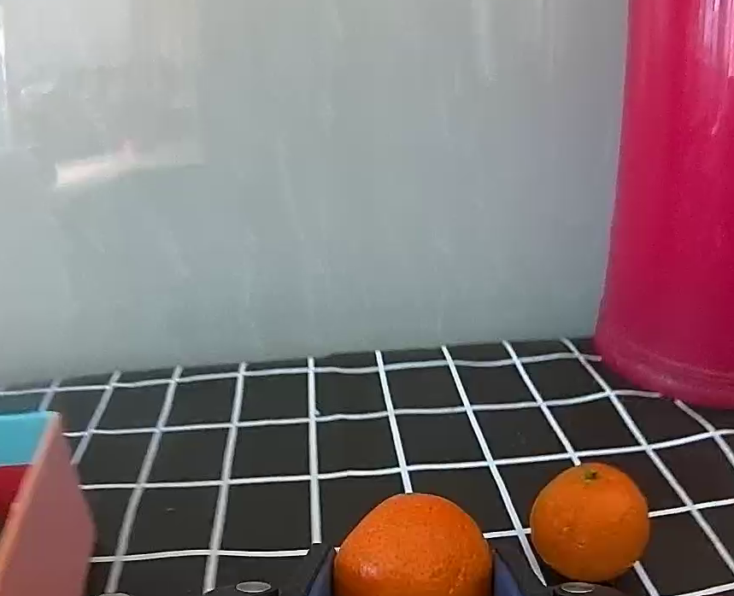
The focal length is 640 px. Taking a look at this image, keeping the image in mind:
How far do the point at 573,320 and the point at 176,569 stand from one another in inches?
12.02

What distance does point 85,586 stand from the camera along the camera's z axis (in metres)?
0.200

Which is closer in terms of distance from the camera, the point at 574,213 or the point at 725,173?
the point at 725,173

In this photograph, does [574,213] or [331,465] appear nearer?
[331,465]

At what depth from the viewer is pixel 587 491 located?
0.636 feet

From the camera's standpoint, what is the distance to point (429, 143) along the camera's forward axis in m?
0.374

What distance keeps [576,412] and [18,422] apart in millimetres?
253

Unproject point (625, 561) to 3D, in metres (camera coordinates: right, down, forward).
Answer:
(0.086, 0.086, 0.187)

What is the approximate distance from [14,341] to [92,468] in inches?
6.64

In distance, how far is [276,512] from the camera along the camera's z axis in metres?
0.242

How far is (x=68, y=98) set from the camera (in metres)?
0.344

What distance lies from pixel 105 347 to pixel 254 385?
12.4cm

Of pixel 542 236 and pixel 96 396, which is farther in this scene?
pixel 542 236

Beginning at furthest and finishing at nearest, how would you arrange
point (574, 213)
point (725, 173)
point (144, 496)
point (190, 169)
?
point (574, 213), point (190, 169), point (725, 173), point (144, 496)

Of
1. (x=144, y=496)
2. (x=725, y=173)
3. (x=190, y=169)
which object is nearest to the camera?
(x=144, y=496)

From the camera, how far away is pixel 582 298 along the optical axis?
411 mm

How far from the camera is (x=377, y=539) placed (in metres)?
0.118

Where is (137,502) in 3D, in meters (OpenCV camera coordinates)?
(-0.099, 0.083, 0.249)

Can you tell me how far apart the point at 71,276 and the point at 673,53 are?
368mm

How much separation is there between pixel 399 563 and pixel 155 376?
273 millimetres

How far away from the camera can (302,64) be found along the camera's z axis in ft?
1.158

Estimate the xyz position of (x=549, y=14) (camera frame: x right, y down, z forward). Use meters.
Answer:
(0.105, -0.176, 0.351)

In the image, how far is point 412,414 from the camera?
0.309 meters
